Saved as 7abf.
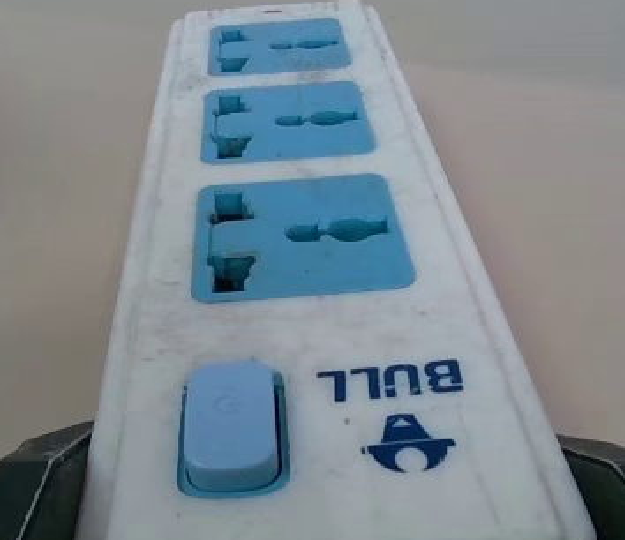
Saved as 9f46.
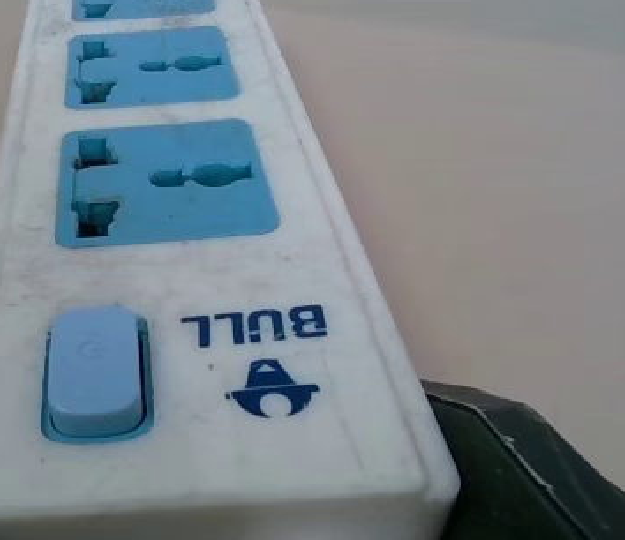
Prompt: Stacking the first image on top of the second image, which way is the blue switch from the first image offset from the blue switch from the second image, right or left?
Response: right

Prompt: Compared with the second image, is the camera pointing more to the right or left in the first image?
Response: left

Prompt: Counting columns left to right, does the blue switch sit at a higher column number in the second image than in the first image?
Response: no

